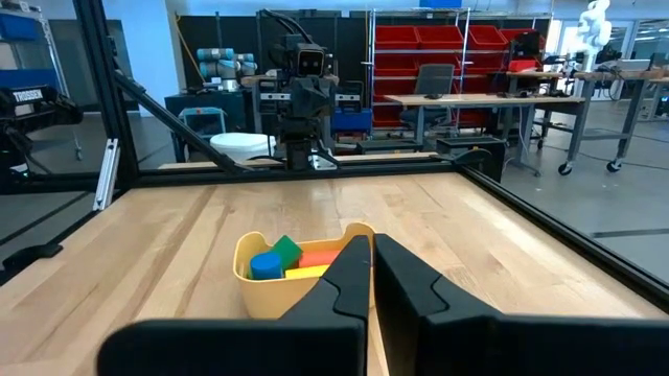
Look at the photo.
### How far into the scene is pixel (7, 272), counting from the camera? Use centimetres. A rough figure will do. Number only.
42

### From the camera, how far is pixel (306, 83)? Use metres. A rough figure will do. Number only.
0.54

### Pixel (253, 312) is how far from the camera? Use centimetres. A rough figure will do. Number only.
32

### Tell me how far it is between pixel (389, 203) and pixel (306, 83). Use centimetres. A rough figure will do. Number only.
25

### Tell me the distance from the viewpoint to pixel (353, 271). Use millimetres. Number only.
78

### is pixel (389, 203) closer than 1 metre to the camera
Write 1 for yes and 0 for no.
1

